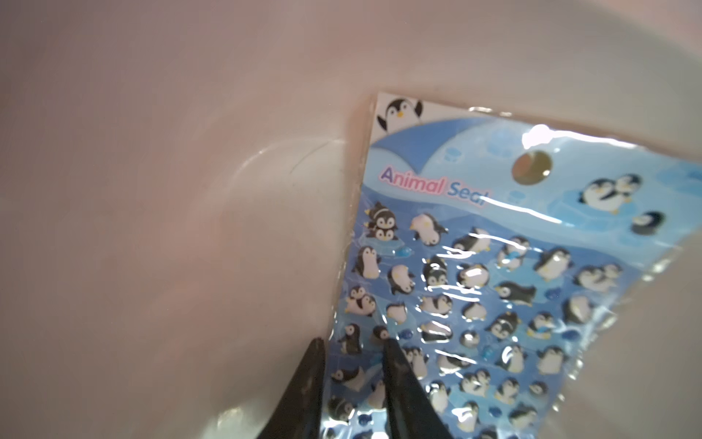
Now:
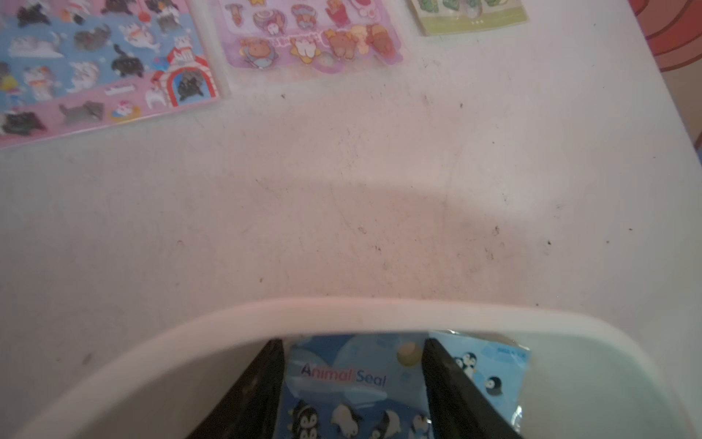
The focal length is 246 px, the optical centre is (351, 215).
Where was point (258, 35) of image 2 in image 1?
out of view
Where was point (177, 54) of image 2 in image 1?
out of view
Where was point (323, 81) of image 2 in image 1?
out of view
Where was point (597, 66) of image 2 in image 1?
out of view
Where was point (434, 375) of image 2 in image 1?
on the gripper
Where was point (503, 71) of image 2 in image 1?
out of view
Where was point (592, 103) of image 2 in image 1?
out of view
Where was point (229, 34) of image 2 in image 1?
out of view
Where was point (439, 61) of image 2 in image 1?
out of view
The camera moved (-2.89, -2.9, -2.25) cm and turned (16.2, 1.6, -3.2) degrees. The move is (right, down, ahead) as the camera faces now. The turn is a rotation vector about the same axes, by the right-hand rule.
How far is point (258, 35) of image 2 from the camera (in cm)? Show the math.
Match in image 1: out of view, so can't triangulate
Depth by eye ~ 12.1 cm
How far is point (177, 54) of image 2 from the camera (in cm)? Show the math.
Match in image 1: out of view, so can't triangulate
Depth by eye ~ 10.8 cm
